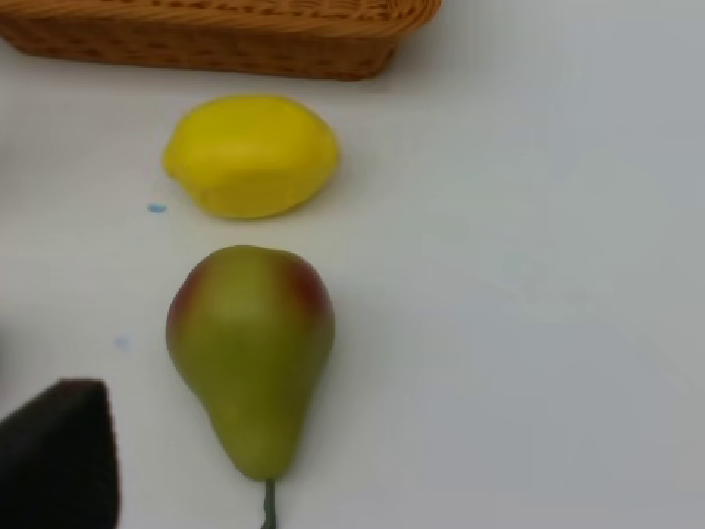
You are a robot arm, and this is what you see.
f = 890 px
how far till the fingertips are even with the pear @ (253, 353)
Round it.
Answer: 8 inches along the approach axis.
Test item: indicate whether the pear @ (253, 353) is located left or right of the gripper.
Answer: Easy: left.
